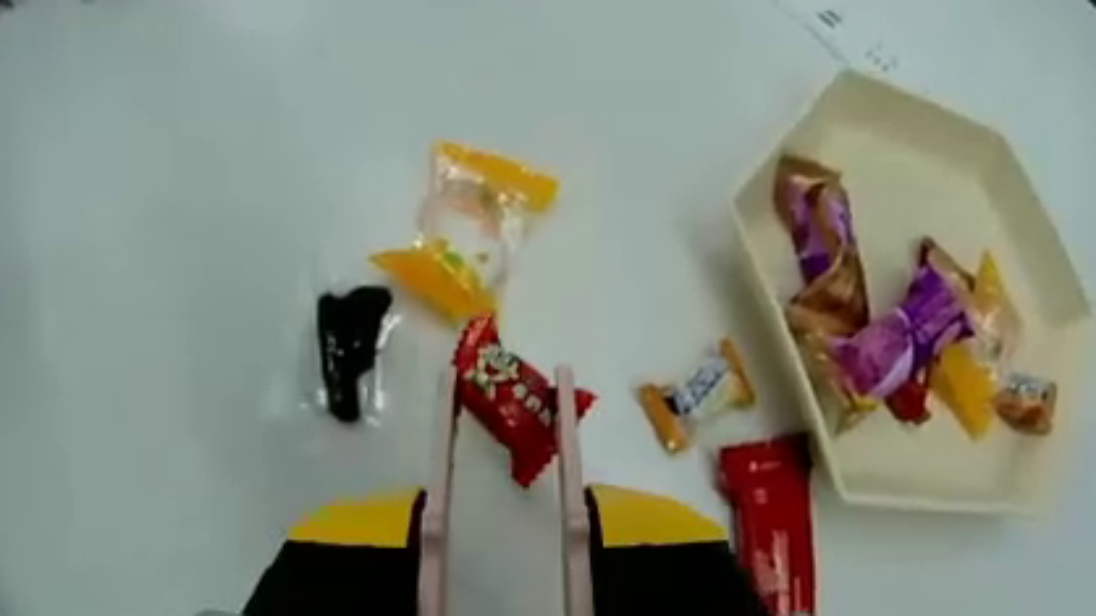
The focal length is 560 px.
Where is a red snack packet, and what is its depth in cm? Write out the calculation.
Position in the image: (512, 397)
Endpoints: (479, 418), (538, 375)
Size in pixels = √((538 - 479)² + (418 - 375)²) = 73 px
True size ≈ 2.1 cm
Depth = focal length · true size / size in pixels = 560 · 2.1 / 73 = 16.1 cm
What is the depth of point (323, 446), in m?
0.183
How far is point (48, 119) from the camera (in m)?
0.276
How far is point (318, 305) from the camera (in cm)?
20.3
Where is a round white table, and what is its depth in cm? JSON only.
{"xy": [315, 58], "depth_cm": 27.9}
